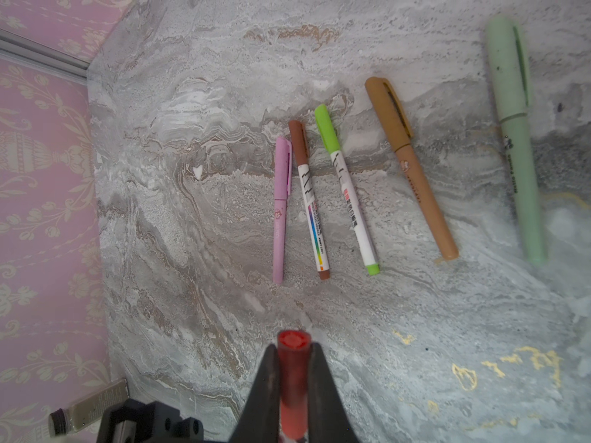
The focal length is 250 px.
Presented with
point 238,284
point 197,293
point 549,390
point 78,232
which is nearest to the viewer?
point 549,390

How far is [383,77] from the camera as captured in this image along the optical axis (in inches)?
7.75

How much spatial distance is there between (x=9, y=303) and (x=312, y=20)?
0.701 meters

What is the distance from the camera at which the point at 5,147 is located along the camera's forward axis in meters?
0.490

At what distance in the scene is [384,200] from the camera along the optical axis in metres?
0.200

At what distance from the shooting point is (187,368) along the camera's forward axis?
1.204 ft

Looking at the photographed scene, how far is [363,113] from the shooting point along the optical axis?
207 mm

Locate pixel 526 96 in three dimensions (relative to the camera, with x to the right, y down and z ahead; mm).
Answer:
(136, -69, 147)

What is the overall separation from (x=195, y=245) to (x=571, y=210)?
1.183ft

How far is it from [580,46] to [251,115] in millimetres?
251

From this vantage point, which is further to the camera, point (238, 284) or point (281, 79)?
point (238, 284)

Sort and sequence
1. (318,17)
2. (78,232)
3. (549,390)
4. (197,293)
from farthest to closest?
(78,232)
(197,293)
(318,17)
(549,390)

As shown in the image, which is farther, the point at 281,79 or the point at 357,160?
the point at 281,79

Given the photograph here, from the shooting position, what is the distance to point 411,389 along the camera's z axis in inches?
7.69

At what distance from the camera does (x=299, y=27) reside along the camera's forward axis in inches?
9.38

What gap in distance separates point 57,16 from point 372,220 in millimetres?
703

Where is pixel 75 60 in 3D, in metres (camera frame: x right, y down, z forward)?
(-0.523, -0.358, 0.576)

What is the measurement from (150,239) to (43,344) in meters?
0.358

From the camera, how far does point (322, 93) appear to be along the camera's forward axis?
228 millimetres

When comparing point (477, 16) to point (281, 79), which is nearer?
point (477, 16)

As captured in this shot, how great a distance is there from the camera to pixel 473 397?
17.3 centimetres

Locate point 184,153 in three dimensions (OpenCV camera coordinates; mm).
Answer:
(-160, -92, 353)

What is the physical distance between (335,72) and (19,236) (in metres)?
0.672
